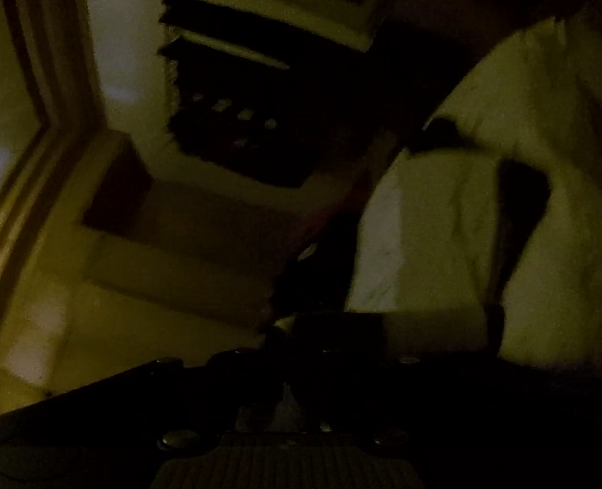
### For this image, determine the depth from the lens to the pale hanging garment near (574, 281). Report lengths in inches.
8.7 in

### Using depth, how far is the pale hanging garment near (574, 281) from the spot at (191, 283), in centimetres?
214.1 cm

